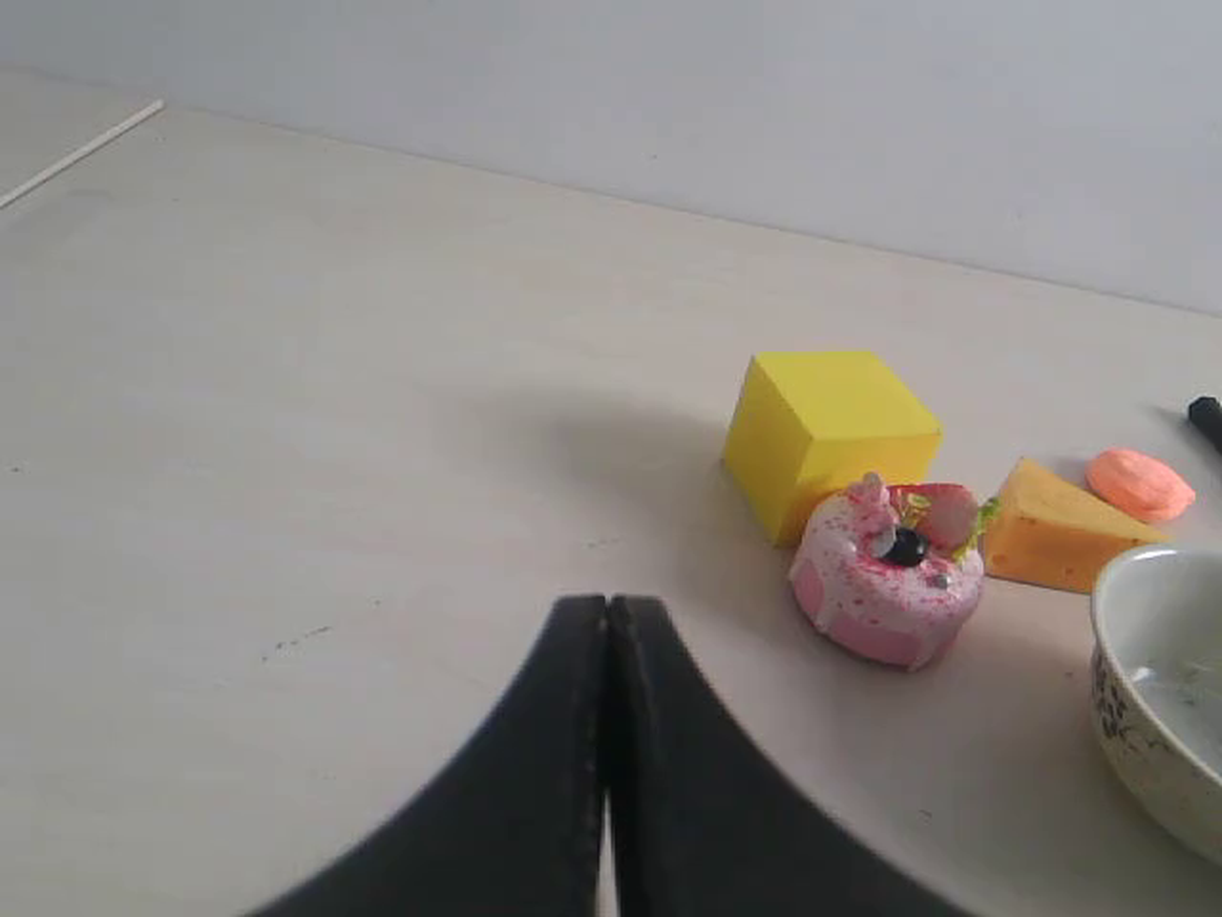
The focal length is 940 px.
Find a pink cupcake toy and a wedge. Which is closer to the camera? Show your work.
Pink cupcake toy: at (888, 568), depth: about 33.0 cm
Wedge: at (1064, 528), depth: about 38.6 cm
Compare the depths: 33.0 < 38.6
Answer: pink cupcake toy
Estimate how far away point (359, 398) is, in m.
0.438
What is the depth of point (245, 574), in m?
0.343
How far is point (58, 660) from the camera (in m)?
0.303
